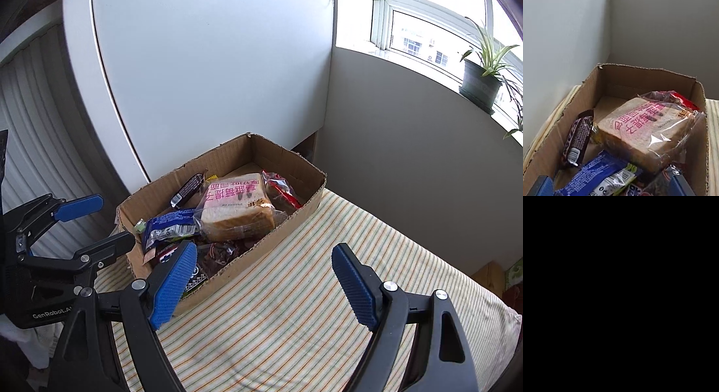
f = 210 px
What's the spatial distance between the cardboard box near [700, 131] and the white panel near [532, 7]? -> Around 259 millimetres.
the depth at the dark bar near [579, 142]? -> I'd estimate 237 millimetres.
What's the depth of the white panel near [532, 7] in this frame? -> Maybe 235 millimetres.
